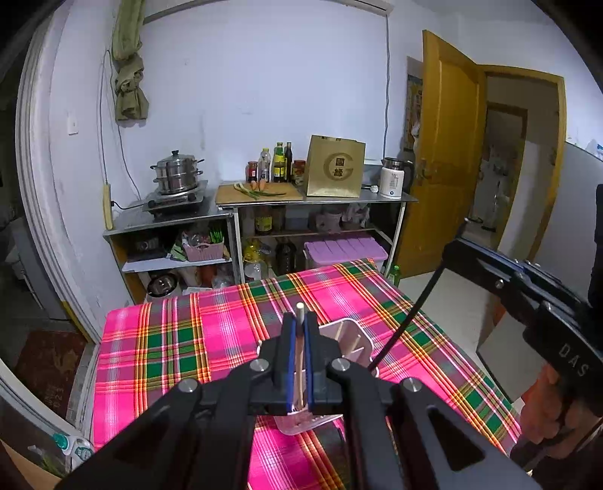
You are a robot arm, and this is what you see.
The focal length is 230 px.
The estimated distance from the spot at pixel (147, 410) to the translucent pink holder at (348, 335) is 32.0 centimeters.
The distance between the lens and the translucent pink holder at (348, 335) is 33.5 centimeters.
Between the spot at pixel (228, 329) and the spot at pixel (389, 106), the greater distance from the camera belongs to the spot at pixel (389, 106).
From where the picture was taken, the spot at pixel (268, 259) is about 165.0 centimeters away.
